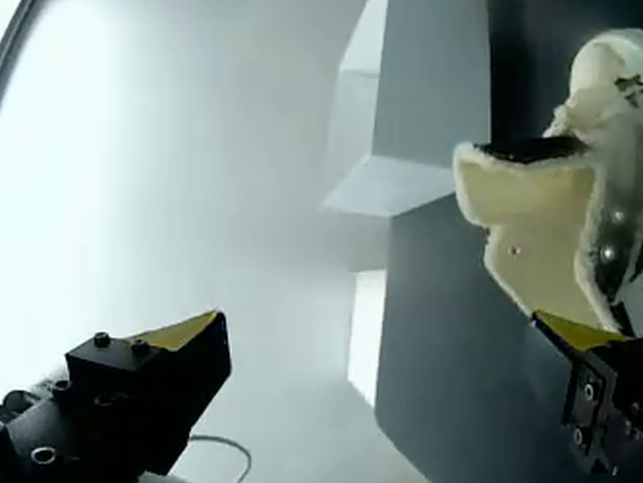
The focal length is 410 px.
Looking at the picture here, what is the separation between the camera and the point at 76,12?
1523 mm

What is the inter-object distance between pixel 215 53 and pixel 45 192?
3.188 feet

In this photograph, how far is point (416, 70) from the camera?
1.358 feet

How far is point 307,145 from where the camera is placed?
162.8 centimetres

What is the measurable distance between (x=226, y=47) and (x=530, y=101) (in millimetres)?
1569

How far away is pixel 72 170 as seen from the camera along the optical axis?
4.881ft

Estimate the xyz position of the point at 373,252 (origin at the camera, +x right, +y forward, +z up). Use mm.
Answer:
(210, 1648, -44)

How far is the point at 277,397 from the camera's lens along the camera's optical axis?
154.6 centimetres

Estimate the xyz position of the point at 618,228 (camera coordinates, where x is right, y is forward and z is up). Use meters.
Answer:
(0.132, 0.147, 0.001)

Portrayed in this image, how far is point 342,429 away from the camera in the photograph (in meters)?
1.58

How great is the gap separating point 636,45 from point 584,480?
30.0 cm

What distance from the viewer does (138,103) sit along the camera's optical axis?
1540 mm

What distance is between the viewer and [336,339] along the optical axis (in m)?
1.60

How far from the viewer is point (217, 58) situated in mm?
1592

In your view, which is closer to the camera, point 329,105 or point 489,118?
point 489,118

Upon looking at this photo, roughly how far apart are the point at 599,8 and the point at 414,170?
26.3 cm

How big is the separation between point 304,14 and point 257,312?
131.4 centimetres

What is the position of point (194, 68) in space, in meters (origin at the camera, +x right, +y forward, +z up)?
(-0.568, 1.577, 0.713)

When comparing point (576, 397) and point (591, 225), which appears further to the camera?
point (591, 225)

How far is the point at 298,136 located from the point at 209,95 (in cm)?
41.8

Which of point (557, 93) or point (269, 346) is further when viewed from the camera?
point (269, 346)

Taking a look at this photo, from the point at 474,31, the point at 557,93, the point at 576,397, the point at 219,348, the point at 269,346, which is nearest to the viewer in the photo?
the point at 576,397

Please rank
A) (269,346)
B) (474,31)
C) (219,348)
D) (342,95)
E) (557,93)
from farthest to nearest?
(269,346) > (342,95) > (474,31) > (557,93) > (219,348)
